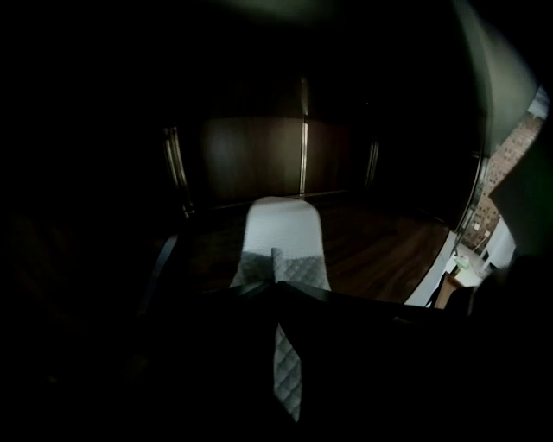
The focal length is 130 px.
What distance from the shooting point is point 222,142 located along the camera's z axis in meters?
0.28

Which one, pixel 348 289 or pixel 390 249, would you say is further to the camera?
pixel 390 249

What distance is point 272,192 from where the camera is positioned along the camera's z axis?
378mm

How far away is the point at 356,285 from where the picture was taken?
134 mm

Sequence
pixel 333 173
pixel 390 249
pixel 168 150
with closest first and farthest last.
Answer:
pixel 390 249
pixel 168 150
pixel 333 173

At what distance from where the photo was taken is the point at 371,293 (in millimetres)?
126

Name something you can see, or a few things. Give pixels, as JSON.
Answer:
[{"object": "white slipper", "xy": [281, 229]}]

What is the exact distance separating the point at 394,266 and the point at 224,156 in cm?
41.1

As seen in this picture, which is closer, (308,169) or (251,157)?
(251,157)

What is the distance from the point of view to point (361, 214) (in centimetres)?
30.4

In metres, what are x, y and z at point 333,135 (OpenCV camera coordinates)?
(0.174, -0.263, 0.347)

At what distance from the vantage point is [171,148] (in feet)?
0.78

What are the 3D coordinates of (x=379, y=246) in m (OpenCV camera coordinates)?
(0.176, 0.045, 0.188)

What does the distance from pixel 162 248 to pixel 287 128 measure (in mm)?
398

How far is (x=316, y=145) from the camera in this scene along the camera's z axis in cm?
35.1

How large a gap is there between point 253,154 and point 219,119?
0.12 metres

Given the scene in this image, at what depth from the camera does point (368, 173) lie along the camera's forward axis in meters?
0.48

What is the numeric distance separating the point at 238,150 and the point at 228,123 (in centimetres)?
7.2
